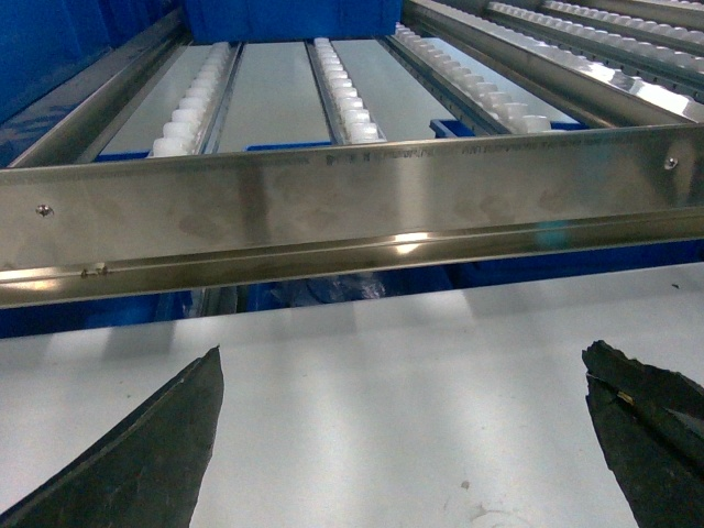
Input: What's the difference between how far point (590, 316) is and how far point (189, 484) is from the camera (mm)?
Output: 317 mm
Input: Estimate depth: point (354, 458). In mm, please.
Output: 309 mm
Input: For this image, determine the depth of point (623, 414). In mm, please.
Output: 87 mm
Input: distance camera point (150, 174)
In mm, please.
Output: 249 mm
Input: How far apart, point to point, are point (590, 316) and point (150, 174) (mm)?
Output: 375 mm
